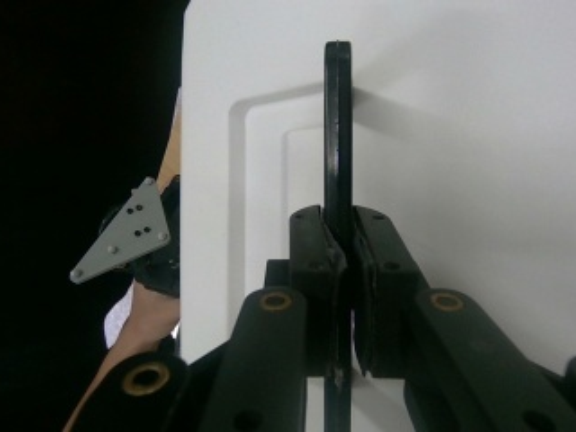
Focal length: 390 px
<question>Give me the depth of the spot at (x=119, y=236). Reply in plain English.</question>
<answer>About 29.1 cm from the camera.</answer>
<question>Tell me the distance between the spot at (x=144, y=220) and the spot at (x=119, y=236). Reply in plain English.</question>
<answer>approx 2.1 cm</answer>
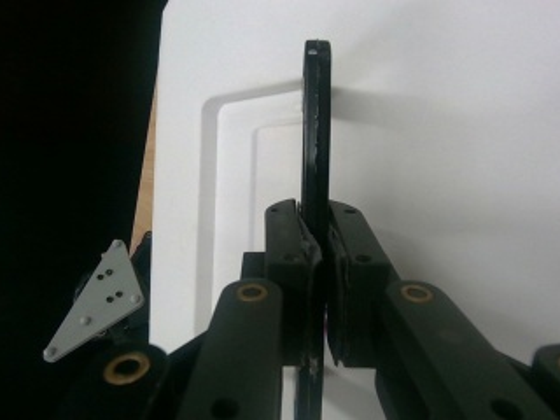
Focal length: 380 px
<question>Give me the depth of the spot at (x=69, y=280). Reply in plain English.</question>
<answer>About 93.9 cm from the camera.</answer>
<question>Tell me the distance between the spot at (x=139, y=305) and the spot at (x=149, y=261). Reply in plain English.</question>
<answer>approx 7.4 cm</answer>
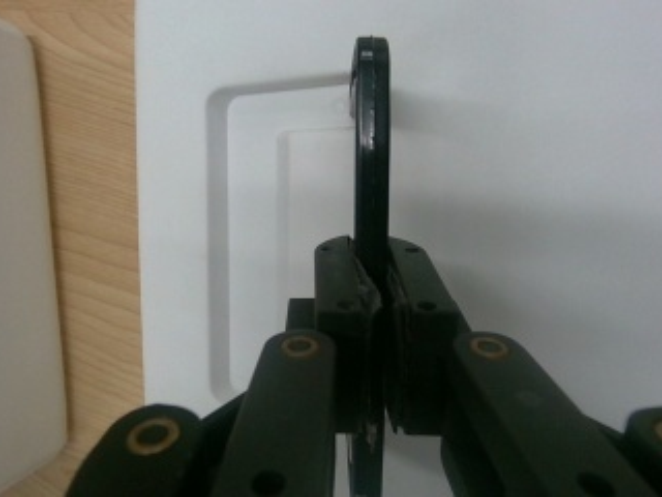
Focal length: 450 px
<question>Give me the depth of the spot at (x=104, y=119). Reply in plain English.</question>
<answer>About 20.8 cm from the camera.</answer>
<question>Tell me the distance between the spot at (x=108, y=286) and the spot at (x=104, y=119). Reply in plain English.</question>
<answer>approx 7.9 cm</answer>
